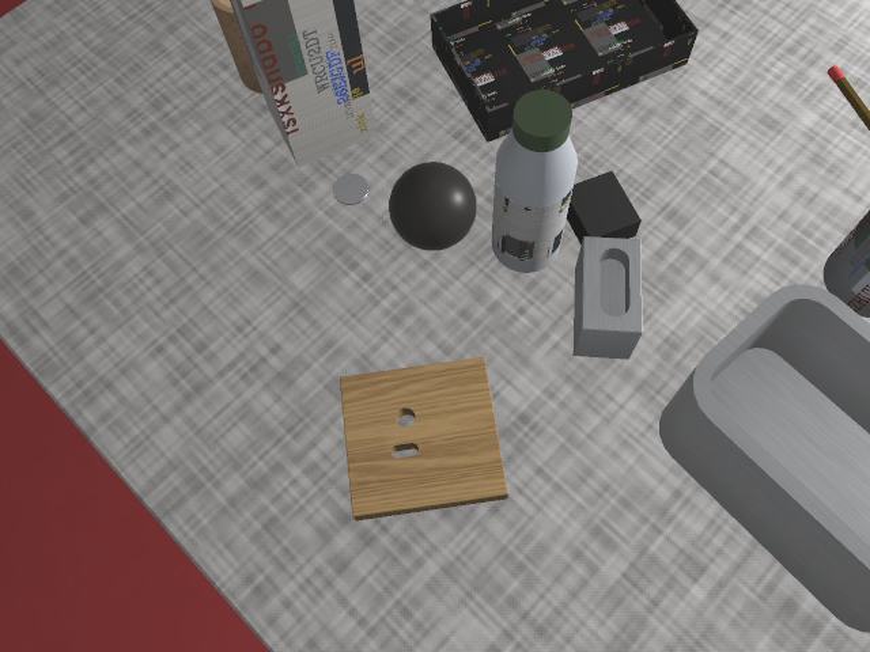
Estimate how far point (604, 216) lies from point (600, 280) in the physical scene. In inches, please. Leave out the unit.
2.4
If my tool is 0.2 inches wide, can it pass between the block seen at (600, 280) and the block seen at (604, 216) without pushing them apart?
yes
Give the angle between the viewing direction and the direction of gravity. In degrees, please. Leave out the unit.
24
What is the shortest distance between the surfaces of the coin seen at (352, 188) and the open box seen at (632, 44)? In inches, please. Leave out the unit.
3.5
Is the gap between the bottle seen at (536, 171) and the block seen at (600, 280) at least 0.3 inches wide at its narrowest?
yes
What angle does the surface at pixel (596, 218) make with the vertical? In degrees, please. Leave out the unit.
90
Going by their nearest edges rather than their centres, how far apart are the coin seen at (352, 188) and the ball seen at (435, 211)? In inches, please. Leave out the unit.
1.3
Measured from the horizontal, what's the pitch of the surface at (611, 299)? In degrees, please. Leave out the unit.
0
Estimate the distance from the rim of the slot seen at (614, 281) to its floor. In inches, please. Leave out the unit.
0.5
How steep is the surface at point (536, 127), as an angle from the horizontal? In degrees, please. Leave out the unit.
1
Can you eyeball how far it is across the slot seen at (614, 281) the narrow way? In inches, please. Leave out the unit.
0.7
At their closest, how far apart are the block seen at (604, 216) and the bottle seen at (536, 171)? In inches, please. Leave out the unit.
0.4
